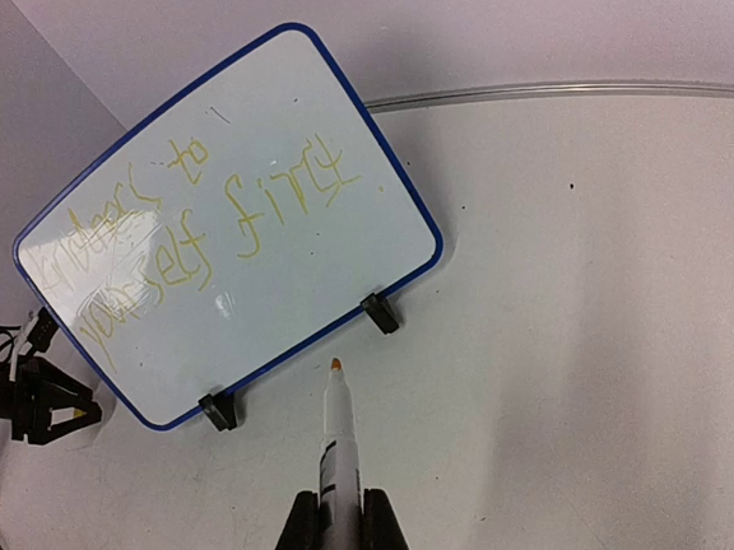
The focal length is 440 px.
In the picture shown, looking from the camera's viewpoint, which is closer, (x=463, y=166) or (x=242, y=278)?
(x=242, y=278)

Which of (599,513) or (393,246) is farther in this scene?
(393,246)

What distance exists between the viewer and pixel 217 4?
49.5 cm

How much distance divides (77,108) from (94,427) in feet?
2.078

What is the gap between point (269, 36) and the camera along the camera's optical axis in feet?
0.867

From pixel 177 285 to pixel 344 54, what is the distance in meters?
0.382

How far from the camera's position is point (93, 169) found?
27.1 centimetres

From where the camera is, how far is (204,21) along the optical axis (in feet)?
1.719

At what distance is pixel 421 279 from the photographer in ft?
1.175

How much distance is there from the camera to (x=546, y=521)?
0.725ft

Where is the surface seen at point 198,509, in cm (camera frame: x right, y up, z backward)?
(-13.9, -19.7, -31.2)

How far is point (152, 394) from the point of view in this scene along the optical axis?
330 millimetres

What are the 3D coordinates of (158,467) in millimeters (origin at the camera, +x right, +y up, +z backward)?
(-194, -181, -352)

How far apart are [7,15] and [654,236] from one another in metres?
1.015

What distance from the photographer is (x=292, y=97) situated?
280 mm

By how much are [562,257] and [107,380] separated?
383 mm

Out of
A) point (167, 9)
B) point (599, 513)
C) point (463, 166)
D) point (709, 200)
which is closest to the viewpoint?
point (599, 513)

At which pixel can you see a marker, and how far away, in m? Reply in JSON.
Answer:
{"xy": [339, 436], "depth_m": 0.107}
